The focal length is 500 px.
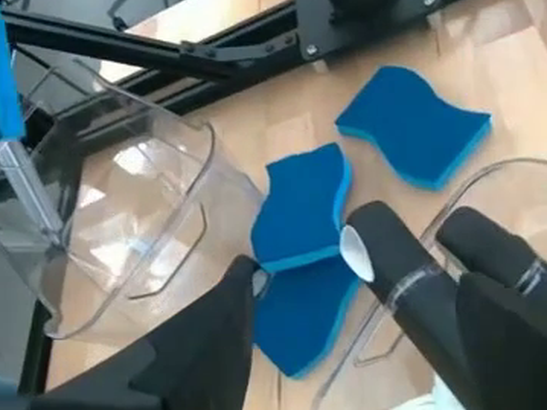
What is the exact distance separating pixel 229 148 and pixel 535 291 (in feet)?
1.070

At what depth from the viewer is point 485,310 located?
0.288 ft

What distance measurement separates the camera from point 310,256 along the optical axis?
1.109 ft

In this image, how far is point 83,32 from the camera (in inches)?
17.55

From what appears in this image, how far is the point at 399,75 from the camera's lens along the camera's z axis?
39.7 cm

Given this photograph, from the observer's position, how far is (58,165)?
55.2 centimetres

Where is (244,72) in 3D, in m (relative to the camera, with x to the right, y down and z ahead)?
(-0.027, -0.126, 0.480)

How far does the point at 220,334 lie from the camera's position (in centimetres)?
8.1

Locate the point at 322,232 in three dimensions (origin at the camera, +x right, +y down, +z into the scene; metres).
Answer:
(0.034, 0.019, 0.344)

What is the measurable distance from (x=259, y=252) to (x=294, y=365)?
82 mm

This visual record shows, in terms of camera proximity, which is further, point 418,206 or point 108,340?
point 108,340

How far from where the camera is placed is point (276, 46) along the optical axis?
1.531 feet

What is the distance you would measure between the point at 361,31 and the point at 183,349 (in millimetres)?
397

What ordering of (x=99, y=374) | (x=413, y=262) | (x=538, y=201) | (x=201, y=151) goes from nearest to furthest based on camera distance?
(x=99, y=374)
(x=413, y=262)
(x=538, y=201)
(x=201, y=151)

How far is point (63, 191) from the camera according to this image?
0.550 m

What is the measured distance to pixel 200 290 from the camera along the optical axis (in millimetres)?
410

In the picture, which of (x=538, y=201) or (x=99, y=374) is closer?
(x=99, y=374)

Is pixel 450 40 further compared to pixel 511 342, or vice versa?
pixel 450 40

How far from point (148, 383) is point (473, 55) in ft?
1.292

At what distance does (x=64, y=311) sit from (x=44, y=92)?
0.770 feet

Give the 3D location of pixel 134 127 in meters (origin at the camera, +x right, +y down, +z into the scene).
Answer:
(-0.149, -0.084, 0.552)

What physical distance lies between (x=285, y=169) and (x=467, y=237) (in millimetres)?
216

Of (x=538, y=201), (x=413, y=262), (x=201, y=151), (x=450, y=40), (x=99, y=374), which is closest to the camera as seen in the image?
(x=99, y=374)
